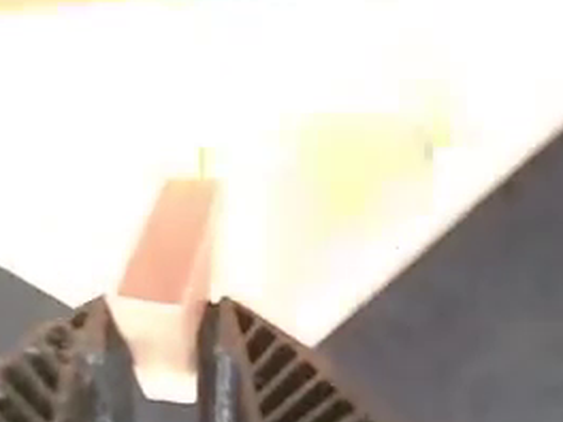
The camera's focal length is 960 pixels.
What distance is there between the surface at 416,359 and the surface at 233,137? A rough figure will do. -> 6 centimeters
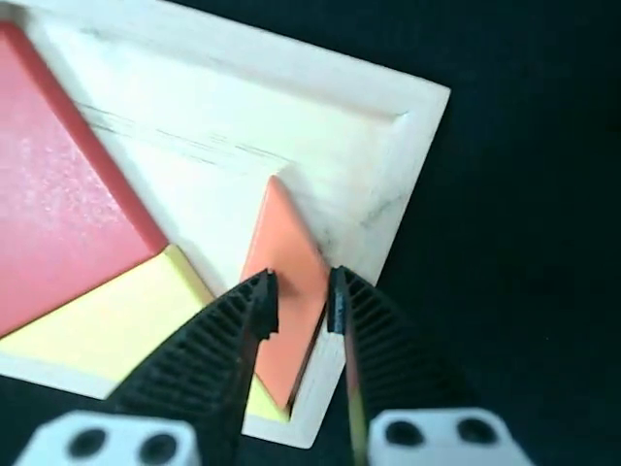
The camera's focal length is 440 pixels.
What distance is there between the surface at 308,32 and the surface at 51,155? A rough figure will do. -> 8 centimeters
